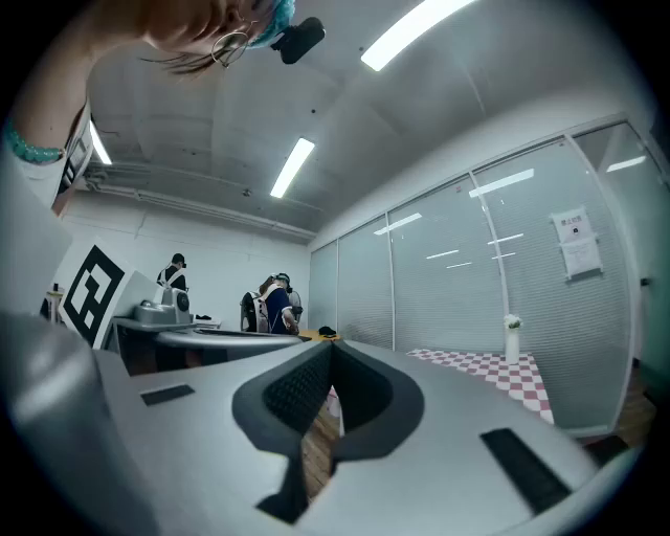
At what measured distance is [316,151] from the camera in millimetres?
2355

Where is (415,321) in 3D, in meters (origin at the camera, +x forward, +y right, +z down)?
(1.449, 0.787, 0.572)

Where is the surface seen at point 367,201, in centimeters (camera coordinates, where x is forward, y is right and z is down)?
(229.4, 47.3, -97.5)

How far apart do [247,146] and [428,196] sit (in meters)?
2.941

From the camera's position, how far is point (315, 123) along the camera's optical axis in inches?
73.54

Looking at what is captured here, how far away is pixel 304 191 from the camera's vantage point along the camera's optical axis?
3278mm

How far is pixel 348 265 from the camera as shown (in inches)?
97.02

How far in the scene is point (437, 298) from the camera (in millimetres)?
1315

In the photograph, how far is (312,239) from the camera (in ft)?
12.131

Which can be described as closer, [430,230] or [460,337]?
[460,337]

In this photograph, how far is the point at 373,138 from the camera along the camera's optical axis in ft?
6.757

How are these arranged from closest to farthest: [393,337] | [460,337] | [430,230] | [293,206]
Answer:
[460,337] → [430,230] → [393,337] → [293,206]

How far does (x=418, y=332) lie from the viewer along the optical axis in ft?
4.580

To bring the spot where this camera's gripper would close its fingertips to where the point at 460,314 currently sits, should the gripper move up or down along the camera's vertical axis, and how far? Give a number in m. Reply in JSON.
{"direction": "down", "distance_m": 0.369}

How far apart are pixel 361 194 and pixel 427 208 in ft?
4.043

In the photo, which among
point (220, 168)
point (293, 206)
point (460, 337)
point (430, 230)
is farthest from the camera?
point (293, 206)

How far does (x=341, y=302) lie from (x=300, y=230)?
1.799m

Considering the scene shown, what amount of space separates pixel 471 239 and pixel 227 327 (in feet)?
12.416

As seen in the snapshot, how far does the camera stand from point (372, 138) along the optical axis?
6.763 ft

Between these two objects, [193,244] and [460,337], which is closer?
[460,337]

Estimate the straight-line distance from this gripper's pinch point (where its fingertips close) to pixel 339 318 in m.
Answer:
2.441

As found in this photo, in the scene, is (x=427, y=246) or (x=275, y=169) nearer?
(x=427, y=246)

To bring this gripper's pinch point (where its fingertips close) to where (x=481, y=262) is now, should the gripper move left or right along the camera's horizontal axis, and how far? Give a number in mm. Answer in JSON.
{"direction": "right", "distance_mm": 1197}

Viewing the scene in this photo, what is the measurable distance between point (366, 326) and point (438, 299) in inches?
37.98

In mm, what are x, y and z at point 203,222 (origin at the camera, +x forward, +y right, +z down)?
(2705, -2828, -908)

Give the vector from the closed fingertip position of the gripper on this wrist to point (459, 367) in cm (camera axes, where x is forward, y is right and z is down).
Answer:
(64.5, 78.5, 60.3)

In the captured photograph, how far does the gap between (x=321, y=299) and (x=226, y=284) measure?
190.6 cm
